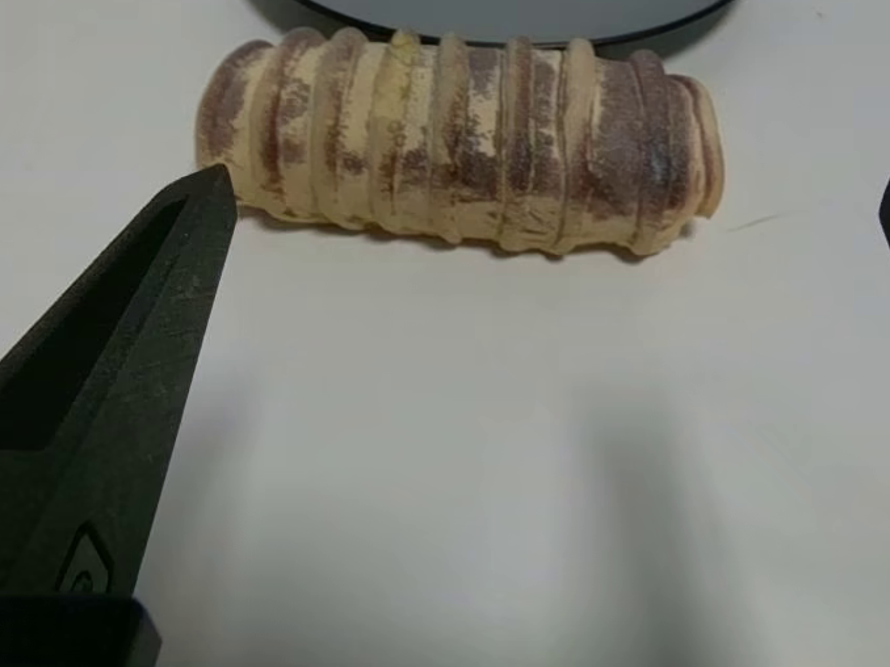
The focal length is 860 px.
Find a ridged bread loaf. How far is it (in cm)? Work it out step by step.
Position in the image: (464, 139)
Edges: (196, 126), (722, 157)
Apparent size = sqrt((722 - 196)^2 + (157 - 126)^2) = 527 px
Physical size: about 15.1 cm
Depth = focal length * physical size / apparent size = 860 * 15.1 / 527 = 24.6 cm
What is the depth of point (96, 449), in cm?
8.3
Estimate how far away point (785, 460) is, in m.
0.208
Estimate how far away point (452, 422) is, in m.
0.213
